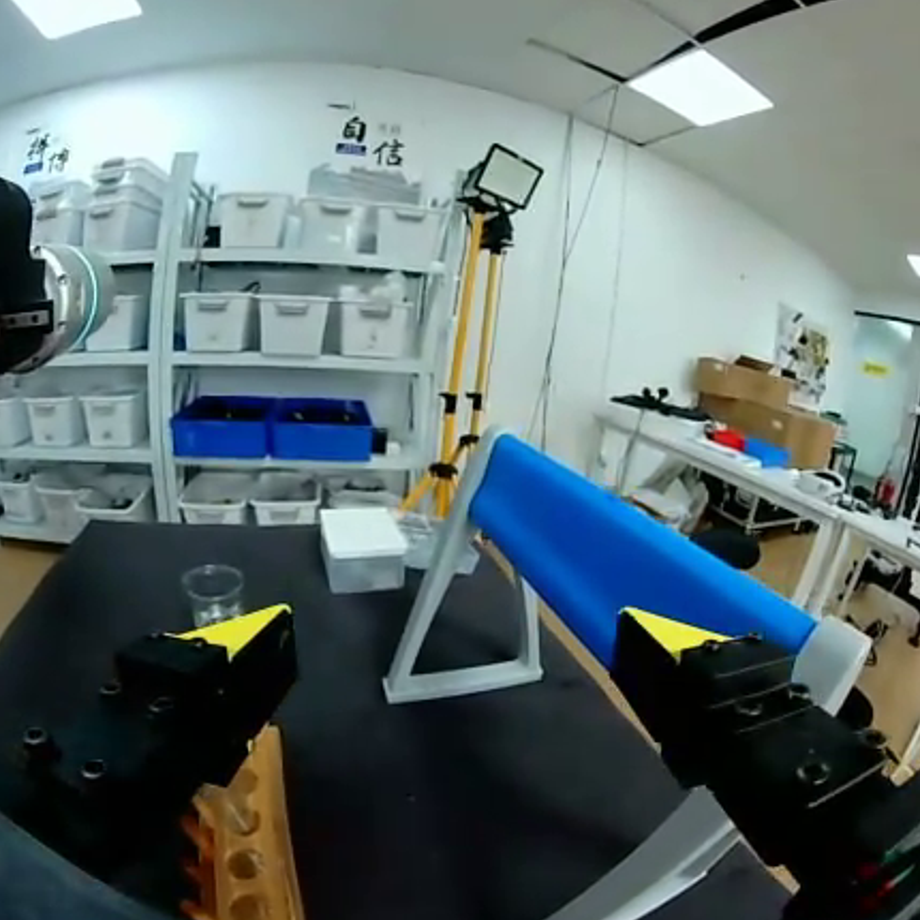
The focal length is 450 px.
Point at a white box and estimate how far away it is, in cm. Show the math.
Pixel: (360, 544)
Edges: (321, 552), (406, 545)
Apparent span = √((406 − 321)² + (552 − 545)²) = 85 px
True span ≈ 11.1 cm
Distance = focal length × true span ÷ apparent span = 450 × 11.1 ÷ 85 = 58.8 cm
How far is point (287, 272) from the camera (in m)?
1.923
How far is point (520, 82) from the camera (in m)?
1.885
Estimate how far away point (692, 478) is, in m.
2.843
